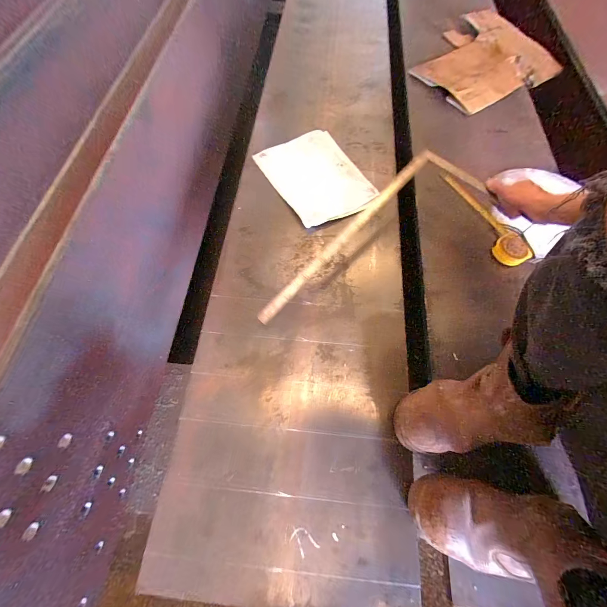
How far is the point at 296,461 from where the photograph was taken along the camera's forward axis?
458 mm

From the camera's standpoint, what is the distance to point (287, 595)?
0.385 m

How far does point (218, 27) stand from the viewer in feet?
2.473

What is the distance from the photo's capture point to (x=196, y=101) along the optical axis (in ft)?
3.158

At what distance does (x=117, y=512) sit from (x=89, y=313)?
1.753 feet

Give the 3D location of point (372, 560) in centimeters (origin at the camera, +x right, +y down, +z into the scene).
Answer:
(10.0, 37.1, 39.9)

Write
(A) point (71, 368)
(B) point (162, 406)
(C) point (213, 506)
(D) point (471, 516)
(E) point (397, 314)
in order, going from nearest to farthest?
(D) point (471, 516)
(C) point (213, 506)
(E) point (397, 314)
(A) point (71, 368)
(B) point (162, 406)

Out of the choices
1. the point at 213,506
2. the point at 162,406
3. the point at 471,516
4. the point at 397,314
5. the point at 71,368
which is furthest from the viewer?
the point at 162,406

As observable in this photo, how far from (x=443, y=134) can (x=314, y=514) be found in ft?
3.286

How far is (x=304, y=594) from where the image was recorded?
1.267 feet

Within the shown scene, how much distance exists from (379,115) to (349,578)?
104.1cm

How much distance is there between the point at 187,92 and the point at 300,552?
1.281 meters

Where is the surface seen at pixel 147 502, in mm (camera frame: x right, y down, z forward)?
(-424, 542, 751)

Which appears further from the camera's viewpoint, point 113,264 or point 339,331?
point 113,264

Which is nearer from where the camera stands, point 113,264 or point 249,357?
point 249,357

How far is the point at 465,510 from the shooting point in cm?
38.3

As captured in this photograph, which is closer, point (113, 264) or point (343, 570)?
point (343, 570)

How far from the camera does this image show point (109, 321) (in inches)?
32.46

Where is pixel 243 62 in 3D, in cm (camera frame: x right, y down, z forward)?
(-16.4, -65.2, 74.9)

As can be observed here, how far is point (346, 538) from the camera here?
1.351 feet

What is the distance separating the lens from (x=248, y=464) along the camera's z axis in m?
0.456

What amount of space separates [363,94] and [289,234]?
569mm

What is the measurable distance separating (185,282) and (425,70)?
102.7cm
